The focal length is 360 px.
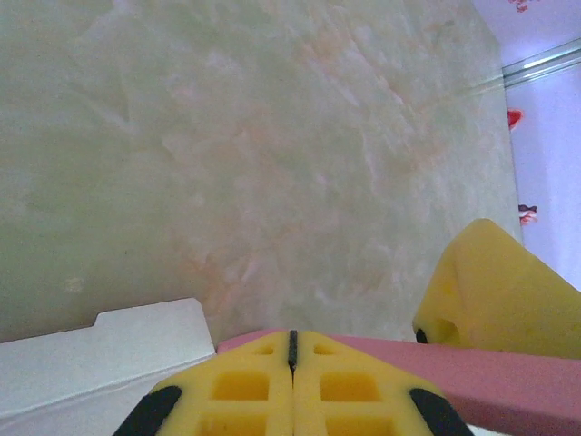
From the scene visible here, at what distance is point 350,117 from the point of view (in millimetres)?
232

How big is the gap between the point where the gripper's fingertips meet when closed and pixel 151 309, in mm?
59

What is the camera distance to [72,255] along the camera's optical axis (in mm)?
111

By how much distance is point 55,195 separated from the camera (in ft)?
0.359

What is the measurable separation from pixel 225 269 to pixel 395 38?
0.820ft

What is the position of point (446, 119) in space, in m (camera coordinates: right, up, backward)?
(0.155, 0.098, -0.354)

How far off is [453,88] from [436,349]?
0.358 metres

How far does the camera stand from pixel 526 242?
0.602 metres

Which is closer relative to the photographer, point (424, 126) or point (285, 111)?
point (285, 111)

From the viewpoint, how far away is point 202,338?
13.7 cm

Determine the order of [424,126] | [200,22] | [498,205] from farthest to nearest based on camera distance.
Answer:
1. [498,205]
2. [424,126]
3. [200,22]

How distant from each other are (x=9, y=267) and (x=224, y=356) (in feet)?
0.234

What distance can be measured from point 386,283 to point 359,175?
2.92 inches

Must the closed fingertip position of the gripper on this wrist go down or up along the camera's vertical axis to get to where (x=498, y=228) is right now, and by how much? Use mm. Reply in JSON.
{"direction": "up", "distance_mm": 27}

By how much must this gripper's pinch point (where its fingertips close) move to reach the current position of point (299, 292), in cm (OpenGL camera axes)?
(0.3, -0.8, -8.4)

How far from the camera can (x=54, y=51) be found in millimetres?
114

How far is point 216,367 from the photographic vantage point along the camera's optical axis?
7.1 centimetres

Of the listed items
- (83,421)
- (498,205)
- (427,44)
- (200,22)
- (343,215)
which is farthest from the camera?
(498,205)

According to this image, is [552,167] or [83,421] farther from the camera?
[552,167]

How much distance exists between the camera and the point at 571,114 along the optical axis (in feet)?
1.876

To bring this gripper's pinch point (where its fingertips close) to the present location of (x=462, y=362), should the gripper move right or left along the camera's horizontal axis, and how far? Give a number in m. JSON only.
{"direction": "right", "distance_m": 0.043}

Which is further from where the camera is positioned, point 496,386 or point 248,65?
point 248,65

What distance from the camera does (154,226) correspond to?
13.1cm

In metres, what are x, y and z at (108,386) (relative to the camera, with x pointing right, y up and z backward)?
(-0.058, -0.054, -0.112)

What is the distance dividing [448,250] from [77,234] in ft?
0.362

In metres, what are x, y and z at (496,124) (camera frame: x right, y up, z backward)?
(0.285, 0.128, -0.490)
